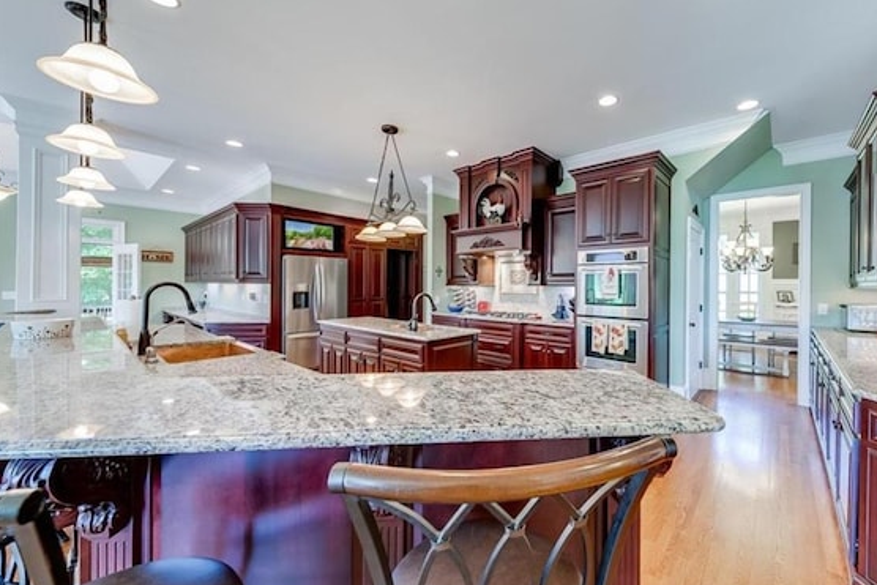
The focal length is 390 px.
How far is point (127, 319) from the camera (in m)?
2.490
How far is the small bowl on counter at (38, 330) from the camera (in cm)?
217.6
